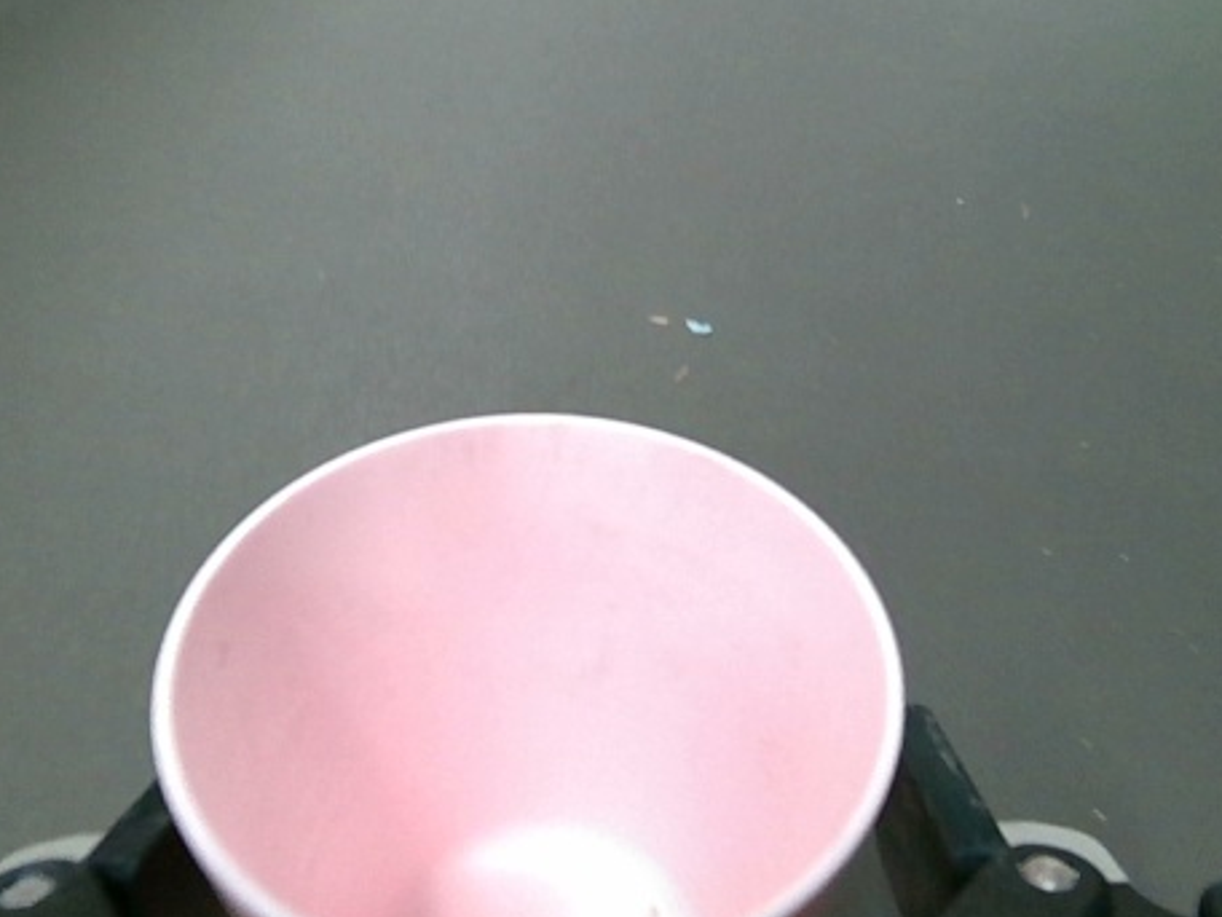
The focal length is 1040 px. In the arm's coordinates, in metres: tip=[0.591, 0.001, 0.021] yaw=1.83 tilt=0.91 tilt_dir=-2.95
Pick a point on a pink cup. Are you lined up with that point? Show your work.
Pink cup: at (531, 695)
Spot straight below the gripper: (578, 779)
Offset right in the image ≈ -0.008 m
Offset up in the image ≈ 0.005 m
Image right, in the arm's axes = (cos(yaw), sin(yaw)) = (cos(1.83), sin(1.83)) = (-0.256, 0.967)
Image up, in the arm's axes = (-sin(yaw), cos(yaw)) = (-0.967, -0.256)
Move = offset right * image right + offset up * image up = -0.008 * (-0.256, 0.967) + 0.005 * (-0.967, -0.256) = (-0.003, -0.009) m
Goal = tip + move = (0.591, 0.001) + (-0.003, -0.009) = (0.588, -0.008) m
Length of the move = sqrt((-0.003)^2 + (-0.009)^2) = 0.009 m
Lined up (within 0.02 m)? 0.009 < 0.02, so yes
